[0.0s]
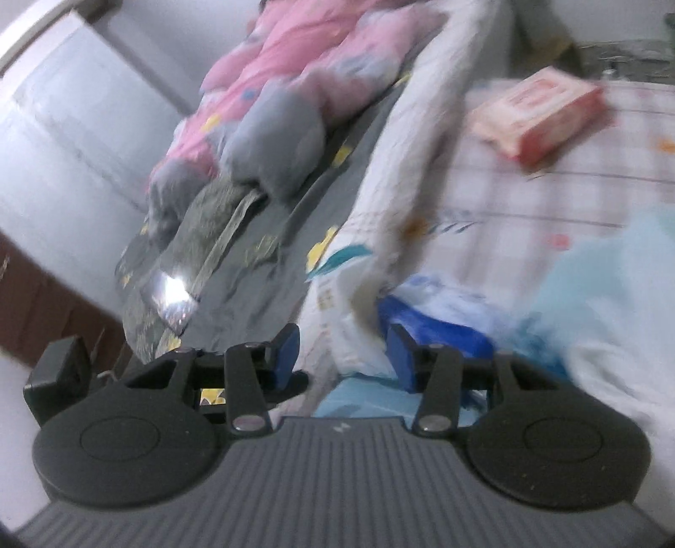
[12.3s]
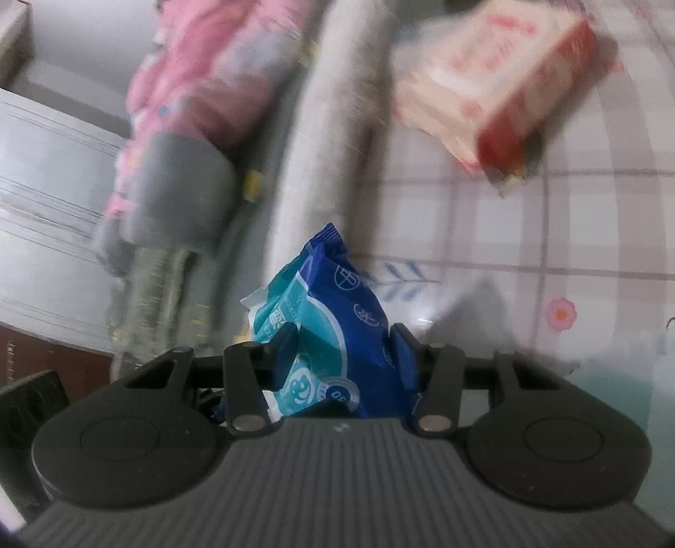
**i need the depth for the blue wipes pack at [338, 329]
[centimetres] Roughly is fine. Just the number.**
12

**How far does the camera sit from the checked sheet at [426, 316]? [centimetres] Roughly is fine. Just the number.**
24

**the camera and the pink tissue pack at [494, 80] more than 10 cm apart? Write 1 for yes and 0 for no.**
1

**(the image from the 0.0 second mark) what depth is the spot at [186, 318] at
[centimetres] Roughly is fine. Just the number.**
52

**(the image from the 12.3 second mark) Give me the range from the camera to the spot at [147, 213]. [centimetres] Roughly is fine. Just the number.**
35

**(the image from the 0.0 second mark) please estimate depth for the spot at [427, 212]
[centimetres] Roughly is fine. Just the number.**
39

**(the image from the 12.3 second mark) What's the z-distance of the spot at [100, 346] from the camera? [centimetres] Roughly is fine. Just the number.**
190

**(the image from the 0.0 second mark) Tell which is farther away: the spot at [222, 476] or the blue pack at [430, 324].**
blue pack at [430, 324]

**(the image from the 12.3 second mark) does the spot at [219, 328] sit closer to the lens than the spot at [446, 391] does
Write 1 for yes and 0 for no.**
0

